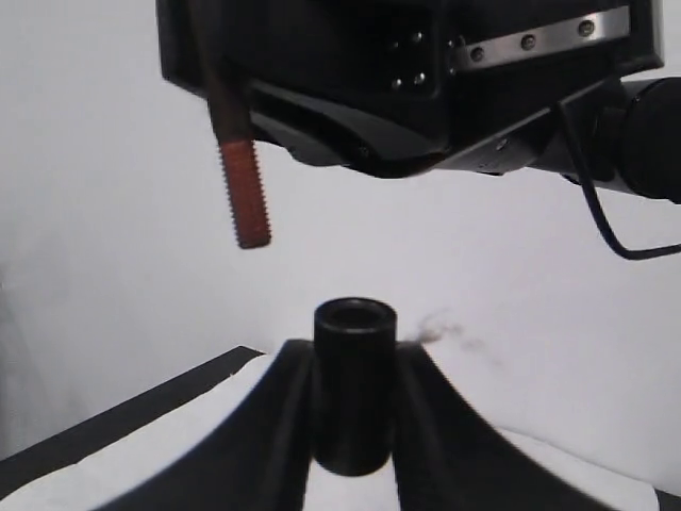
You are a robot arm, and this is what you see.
the upright black cylindrical sleeve near [355, 422] depth value:
4.1 inches
distance to the spot at pixel [268, 181] minus distance to the rusty-red threaded bolt near [244, 192]:
26.1 inches
measured depth of the spot at pixel [90, 269]:
41.0 inches
farther from camera (the spot at pixel [311, 427] vs the spot at pixel [298, 45]):
The spot at pixel [298, 45]
sensor-to-spot at pixel [90, 160] distance:
37.5 inches
the spot at pixel [84, 125] camera distance:
36.9 inches
estimated depth of the spot at pixel [647, 424]:
25.3 inches
dist the upright black cylindrical sleeve near [355, 422] to the spot at pixel [268, 181]:
27.8 inches
